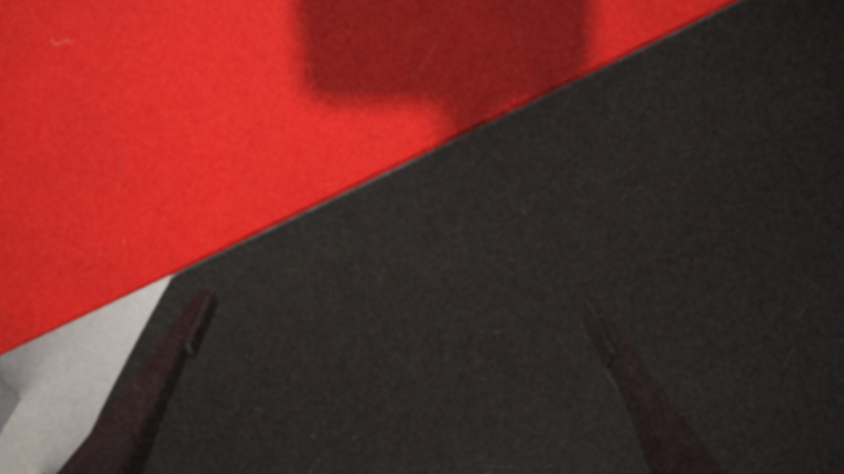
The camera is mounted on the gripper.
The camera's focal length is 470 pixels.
What is the fingertip distance to pixel column 99, row 293? (in cm) Number only. -> 10.2
how far till the fingertips are even with pixel column 123, row 160
(in cm) Number only. -> 0.9
sideways offset pixel column 123, row 160 vs gripper
(in cm) Number only. Use signs: + is right. -> -7.7
In the wrist camera's image, what's the vertical gap between pixel column 123, row 160 and the gripper's pointing direction? (in cm) Number only. Positive means up. -> 3.9
